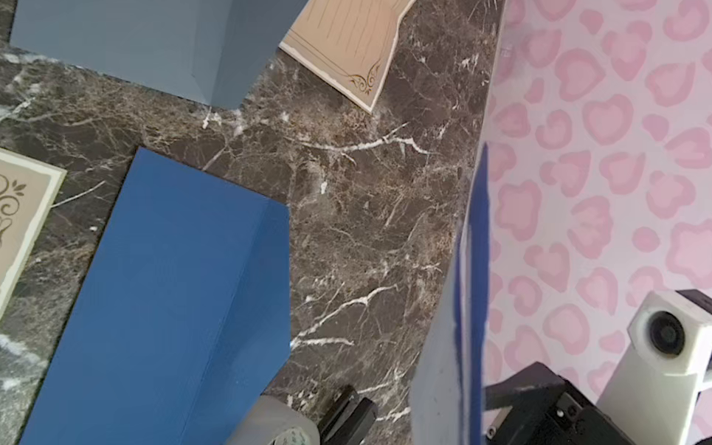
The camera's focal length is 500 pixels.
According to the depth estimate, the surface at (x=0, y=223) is 30.4 centimeters from the camera.
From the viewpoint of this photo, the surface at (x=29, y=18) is 28.9 centimeters away.
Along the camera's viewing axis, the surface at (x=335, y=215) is 49.4 centimeters out.
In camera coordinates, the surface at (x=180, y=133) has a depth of 36.2 centimeters.
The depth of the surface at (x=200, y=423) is 42.4 centimeters.
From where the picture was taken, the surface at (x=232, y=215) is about 40.7 centimeters away.
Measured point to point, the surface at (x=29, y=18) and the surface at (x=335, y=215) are 26.6 centimeters apart.
